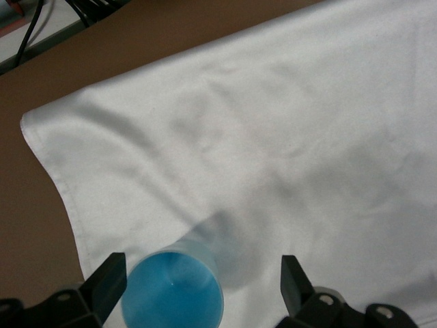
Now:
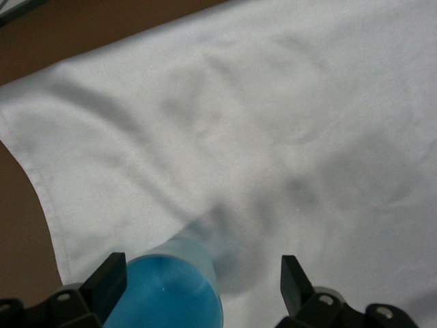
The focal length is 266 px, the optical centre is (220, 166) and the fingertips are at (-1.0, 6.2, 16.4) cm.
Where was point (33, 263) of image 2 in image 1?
[59, 261]
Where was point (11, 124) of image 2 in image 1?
[44, 141]
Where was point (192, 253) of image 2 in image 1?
[197, 252]
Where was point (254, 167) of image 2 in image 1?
[251, 178]
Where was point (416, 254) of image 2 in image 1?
[393, 254]
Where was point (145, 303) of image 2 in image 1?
[155, 297]
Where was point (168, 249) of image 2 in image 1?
[177, 248]
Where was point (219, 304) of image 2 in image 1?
[222, 298]
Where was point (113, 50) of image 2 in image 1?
[129, 78]
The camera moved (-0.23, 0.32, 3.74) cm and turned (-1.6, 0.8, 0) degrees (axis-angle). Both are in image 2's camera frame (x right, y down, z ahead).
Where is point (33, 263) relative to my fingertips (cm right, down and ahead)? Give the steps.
Match in image 1: (59, 261)
Lens distortion: small
Without the rotation = (59, 261) rotated by (1.6, -0.8, 0) degrees = (55, 253)
Disparity in x = 55 - 33 = 22 px
Pixels from centre = 55 - 220 = -165 px
Depth = (focal length * move right - pixels from centre * move ahead) / disparity = (266 * (-0.23) - (-165) * 3.74) / 22 = (-61.18 - (-617.1)) / 22 = 555.92 / 22 = 25.3 cm
Right of the camera ≈ -18.0 cm
Down from the camera ≈ 9.3 cm
Offset = (right, down, depth) - fingertips = (-18.0, 9.3, 25.3) - (-1.0, 6.2, 16.4) = (-17.0, 3.1, 8.9) cm
Would the fingertips close on that exact spot? no
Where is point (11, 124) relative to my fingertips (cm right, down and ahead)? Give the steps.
Match in image 1: (44, 141)
Lens distortion: small
Without the rotation = (44, 141) rotated by (1.6, -0.8, 0) degrees = (38, 133)
Disparity in x = 38 - 11 = 27 px
Pixels from centre = 38 - 220 = -182 px
Depth = (focal length * move right - pixels from centre * move ahead) / disparity = (266 * (-0.23) - (-182) * 3.74) / 27 = (-61.18 - (-680.68)) / 27 = 619.5 / 27 = 22.9 cm
Right of the camera ≈ -18.2 cm
Down from the camera ≈ -3.7 cm
Offset = (right, down, depth) - fingertips = (-18.2, -3.7, 22.9) - (-1.0, 6.2, 16.4) = (-17.2, -9.9, 6.5) cm
Would the fingertips close on that exact spot? no
